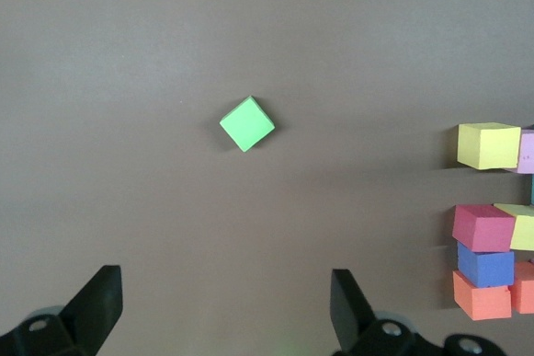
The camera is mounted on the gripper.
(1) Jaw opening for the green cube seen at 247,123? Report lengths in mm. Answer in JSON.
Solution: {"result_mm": 64}
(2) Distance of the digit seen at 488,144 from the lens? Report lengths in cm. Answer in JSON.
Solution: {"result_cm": 53}
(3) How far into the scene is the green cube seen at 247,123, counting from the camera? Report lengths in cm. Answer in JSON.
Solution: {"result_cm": 54}
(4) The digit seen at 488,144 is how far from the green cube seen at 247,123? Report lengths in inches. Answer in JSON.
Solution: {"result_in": 14}
